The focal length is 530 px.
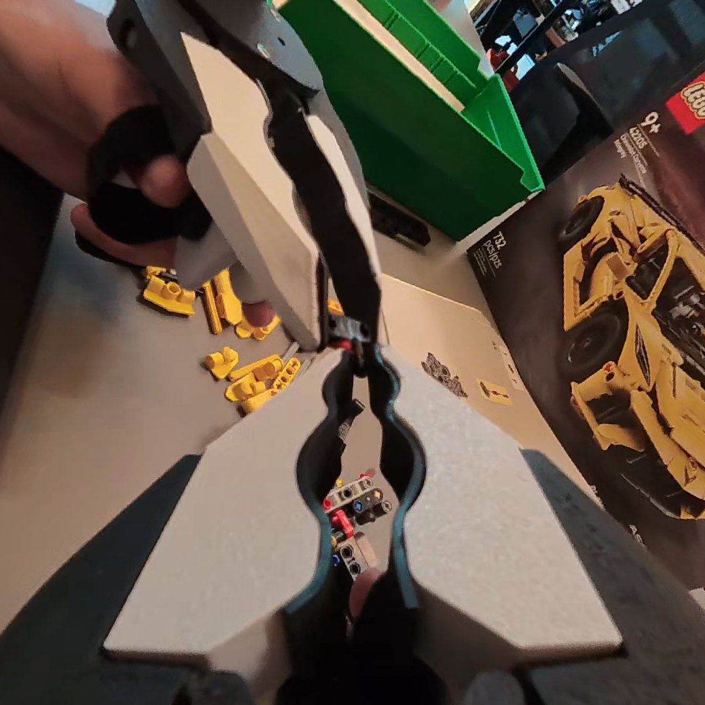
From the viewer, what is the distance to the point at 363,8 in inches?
23.28

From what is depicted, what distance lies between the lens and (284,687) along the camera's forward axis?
19.1 cm

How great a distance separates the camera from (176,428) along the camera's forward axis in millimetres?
251

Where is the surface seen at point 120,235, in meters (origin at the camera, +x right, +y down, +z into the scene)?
(-0.080, -0.039, 0.190)

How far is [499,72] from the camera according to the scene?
107.79 inches

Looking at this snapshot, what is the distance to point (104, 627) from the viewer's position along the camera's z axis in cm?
6.4

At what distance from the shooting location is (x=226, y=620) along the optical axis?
6.4cm

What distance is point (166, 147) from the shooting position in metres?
0.173

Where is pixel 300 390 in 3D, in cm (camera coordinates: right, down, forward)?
(-1.1, 0.9, 11.3)

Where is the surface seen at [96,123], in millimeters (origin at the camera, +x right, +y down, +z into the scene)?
(-92, -80, 202)

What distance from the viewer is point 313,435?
0.099 m

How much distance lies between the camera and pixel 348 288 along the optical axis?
0.177 meters
